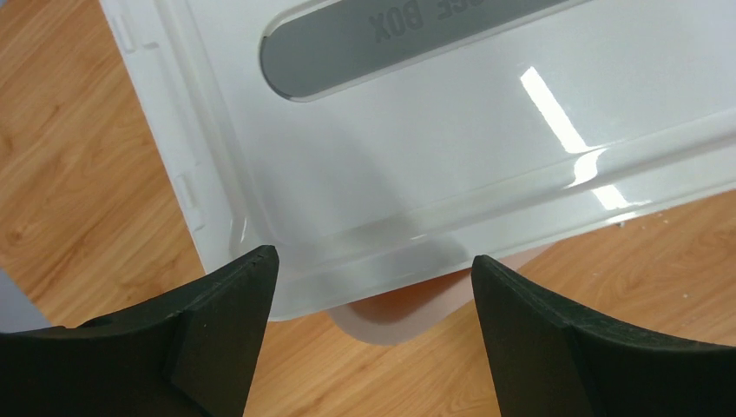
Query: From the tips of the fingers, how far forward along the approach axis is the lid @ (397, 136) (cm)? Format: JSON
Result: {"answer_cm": 4}
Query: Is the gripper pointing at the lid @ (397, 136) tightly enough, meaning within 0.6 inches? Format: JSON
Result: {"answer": false}
